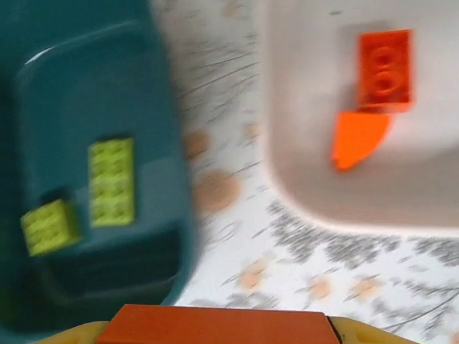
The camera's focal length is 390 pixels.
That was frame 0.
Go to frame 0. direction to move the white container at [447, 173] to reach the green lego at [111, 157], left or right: left
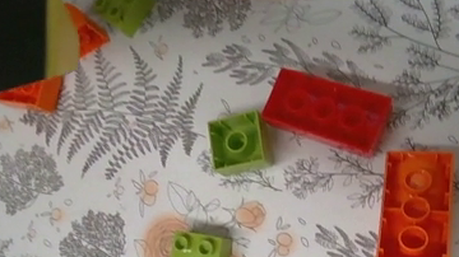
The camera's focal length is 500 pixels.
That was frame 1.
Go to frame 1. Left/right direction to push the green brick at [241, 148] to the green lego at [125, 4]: left.
